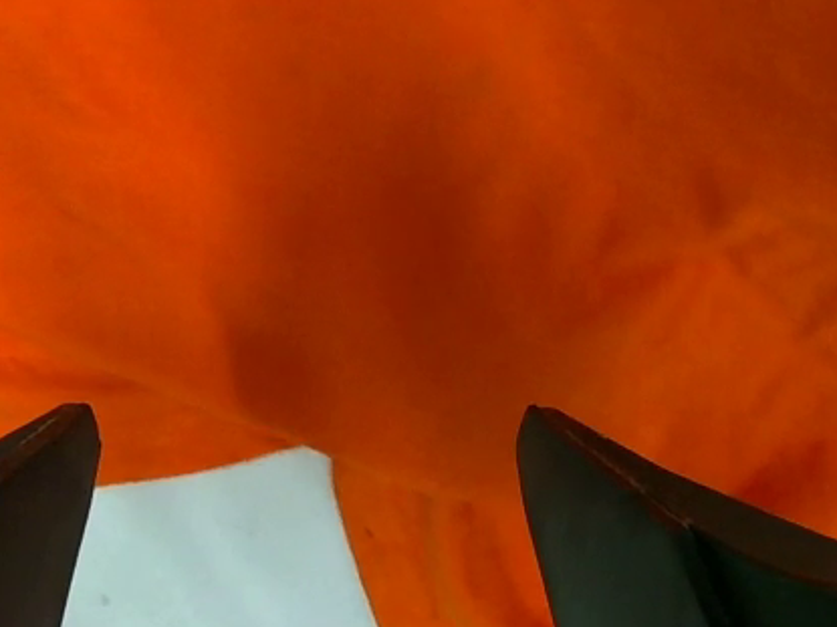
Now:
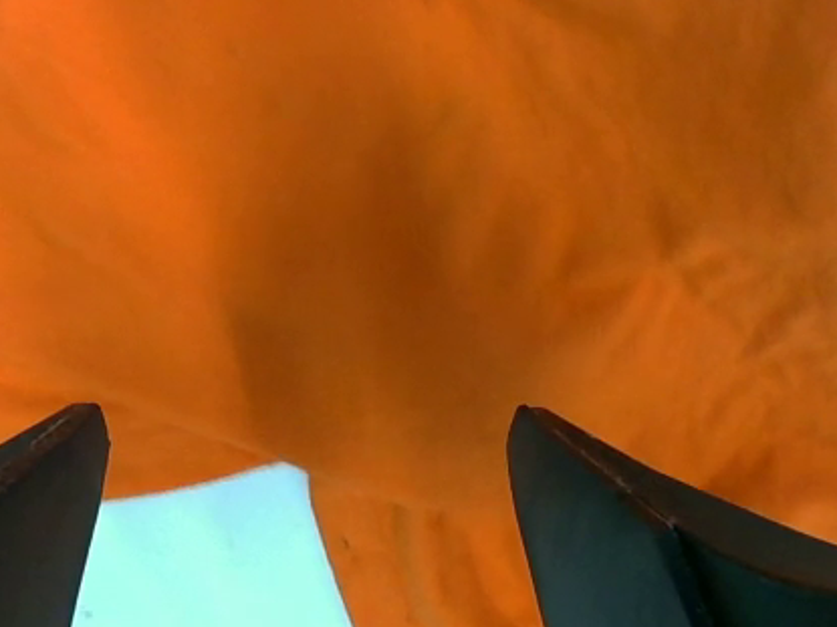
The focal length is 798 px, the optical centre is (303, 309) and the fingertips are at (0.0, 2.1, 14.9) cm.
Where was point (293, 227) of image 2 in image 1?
[312, 200]
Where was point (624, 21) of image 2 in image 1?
out of view
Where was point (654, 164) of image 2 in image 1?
[700, 130]
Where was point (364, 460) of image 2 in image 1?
[384, 447]
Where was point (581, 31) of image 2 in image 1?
out of view
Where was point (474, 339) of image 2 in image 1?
[502, 321]
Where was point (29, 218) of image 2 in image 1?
[45, 188]
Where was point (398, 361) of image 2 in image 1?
[421, 343]
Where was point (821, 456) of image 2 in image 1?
out of view
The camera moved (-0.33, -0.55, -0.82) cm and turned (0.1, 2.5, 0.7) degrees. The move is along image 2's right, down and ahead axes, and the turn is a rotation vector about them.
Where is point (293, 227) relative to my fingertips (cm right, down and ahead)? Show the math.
Same point in image 1: (312, 200)
Lens distortion: small
Corrected for the turn = (312, 200) rotated by (-0.1, -2.5, -0.7) degrees = (276, 201)
Parallax in y = 201 - 227 = -26 px
Pixels from centre = 201 - 309 = -108 px
Depth = (focal length * move down - pixels from centre * move ahead) / parallax = (798 * (-0.55) - (-108) * (-0.82)) / (-26) = (-438.9 - 88.56) / (-26) = -527.46 / (-26) = 20.3 cm
Right of the camera = (x - centre x) * depth / focal length = (293 - 303) * 20.3 / 798 = -0.3 cm
Down from the camera = (y - centre y) * depth / focal length = (227 - 309) * 20.3 / 798 = -2.1 cm
From the fingertips = (right, down, depth) - fingertips = (-0.3, -2.1, 20.3) - (0.0, 2.1, 14.9) = (-0.3, -4.2, 5.4) cm
Between the fingers? no
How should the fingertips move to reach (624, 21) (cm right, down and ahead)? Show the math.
Same point in image 1: out of view, so can't triangulate
Depth by eye ~ 15.1 cm
Right of the camera = (x - centre x) * depth / focal length = (624 - 303) * 15.1 / 798 = 6.1 cm
Down from the camera = (y - centre y) * depth / focal length = (21 - 309) * 15.1 / 798 = -5.4 cm
From the fingertips = (right, down, depth) - fingertips = (6.1, -5.4, 15.1) - (0.0, 2.1, 14.9) = (6.1, -7.5, 0.2) cm
Between the fingers? no
